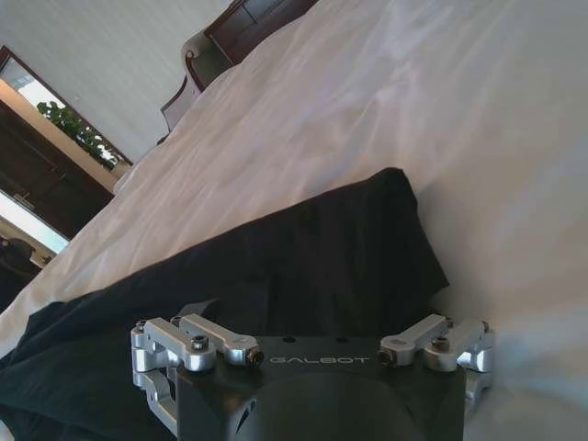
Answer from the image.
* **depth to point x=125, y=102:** 401.6 cm
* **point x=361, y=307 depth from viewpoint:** 16.8 cm
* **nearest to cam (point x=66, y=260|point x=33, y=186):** point x=66, y=260
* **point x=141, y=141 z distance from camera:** 433.0 cm
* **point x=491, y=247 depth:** 16.7 cm
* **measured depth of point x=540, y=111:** 19.9 cm
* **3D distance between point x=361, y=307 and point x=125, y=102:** 450.6 cm
